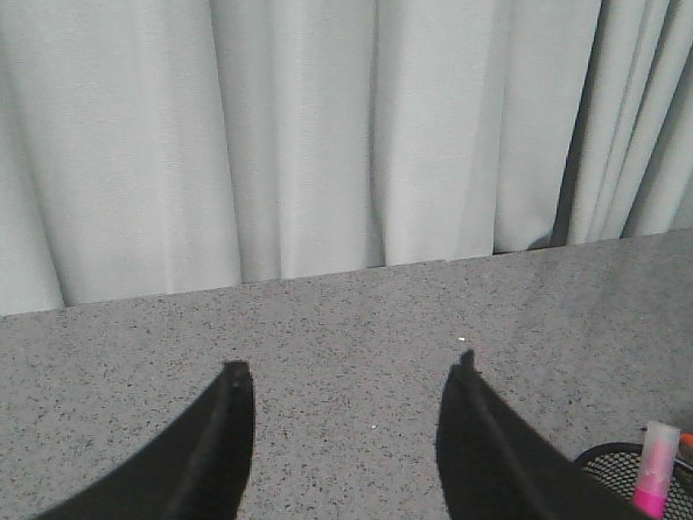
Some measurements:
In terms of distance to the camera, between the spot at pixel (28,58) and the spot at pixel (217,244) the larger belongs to the spot at pixel (217,244).
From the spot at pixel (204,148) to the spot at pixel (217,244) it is 0.10 meters.
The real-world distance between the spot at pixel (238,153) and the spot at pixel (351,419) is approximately 0.25 meters.
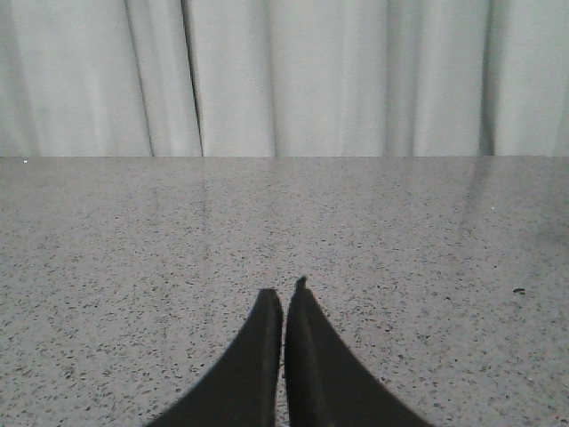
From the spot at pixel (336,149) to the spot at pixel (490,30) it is 0.26 meters.
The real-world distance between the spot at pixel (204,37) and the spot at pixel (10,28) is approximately 0.26 meters.
